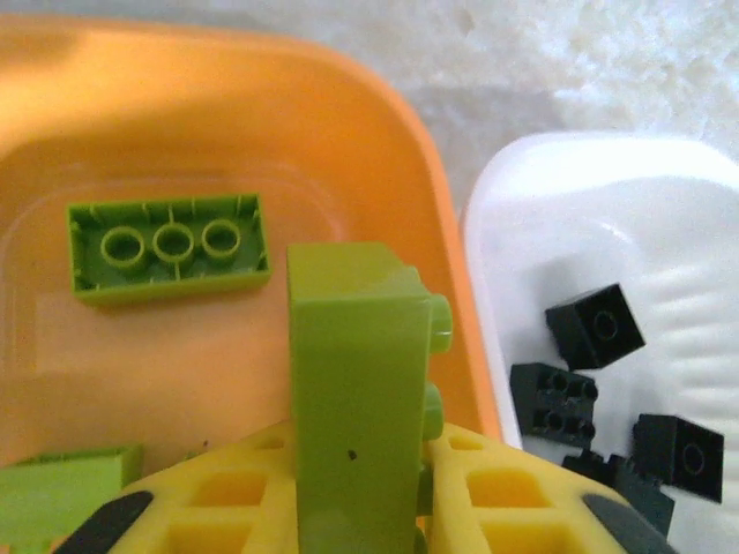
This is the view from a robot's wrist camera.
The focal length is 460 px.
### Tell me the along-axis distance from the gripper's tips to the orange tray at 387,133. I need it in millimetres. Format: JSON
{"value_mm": 89}

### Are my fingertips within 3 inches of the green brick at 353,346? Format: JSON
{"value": true}

